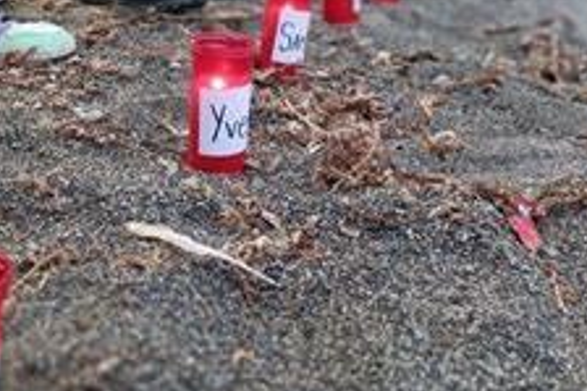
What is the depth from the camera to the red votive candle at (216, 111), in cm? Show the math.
Edges: (224, 33), (217, 172)
Actual span parallel to the image plane ~ 21.9 cm
Apparent span = sqrt((224 - 217)**2 + (172 - 33)**2) = 139 px
Focal length ~ 1320 px
Depth = focal length * actual span / apparent span = 1320 * 21.9 / 139 = 208.0 cm
